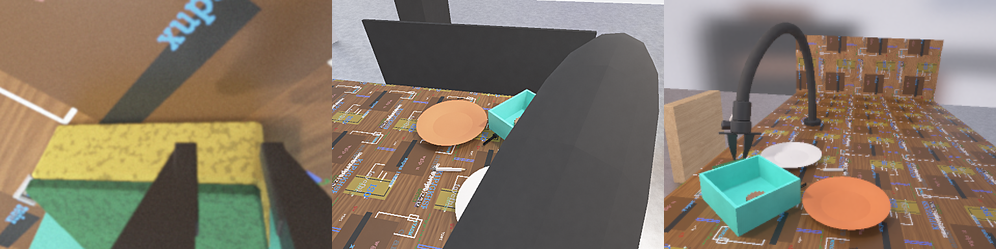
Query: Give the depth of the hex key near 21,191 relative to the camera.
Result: about 0.238 meters
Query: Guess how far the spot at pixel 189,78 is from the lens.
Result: about 0.136 meters
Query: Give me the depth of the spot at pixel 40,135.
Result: about 0.189 meters
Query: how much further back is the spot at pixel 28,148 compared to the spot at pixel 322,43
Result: about 0.090 meters
